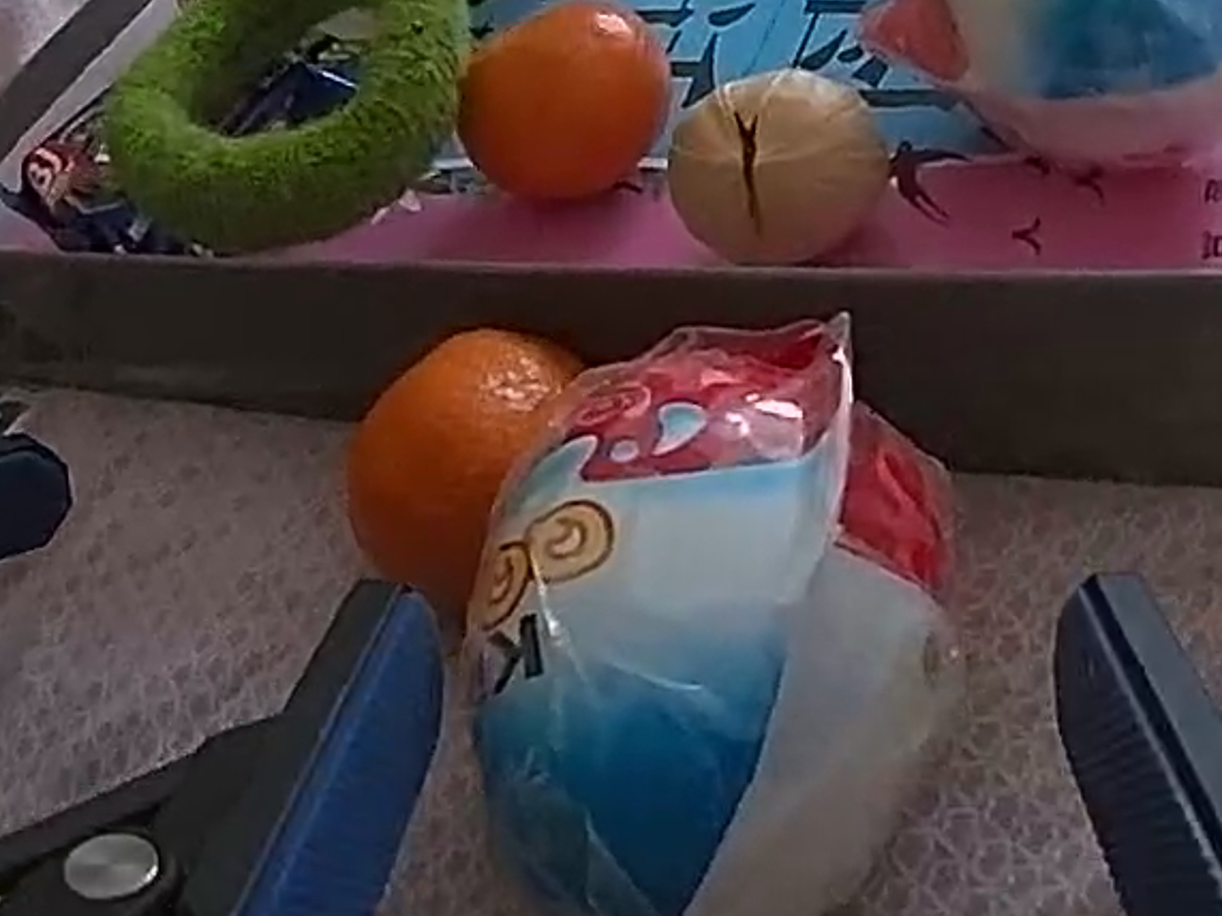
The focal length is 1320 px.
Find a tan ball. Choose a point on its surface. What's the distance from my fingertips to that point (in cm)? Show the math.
Where the fingertips would meet: pixel (768, 627), depth ≈ 12.9 cm
Tan ball: pixel (775, 163), depth ≈ 18.5 cm
Forward = object depth - fingertip depth = 18.5 - 12.9 = 5.6 cm
Right of the fingertips ≈ 0.1 cm
Down from the fingertips ≈ -5.1 cm
Distance = √(forward² + right² + down²) = √(5.6² + 0.1² + (-5.1)²) = 7.6 cm
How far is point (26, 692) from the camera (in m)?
0.180
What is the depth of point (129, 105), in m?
0.216
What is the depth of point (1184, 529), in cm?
15.9
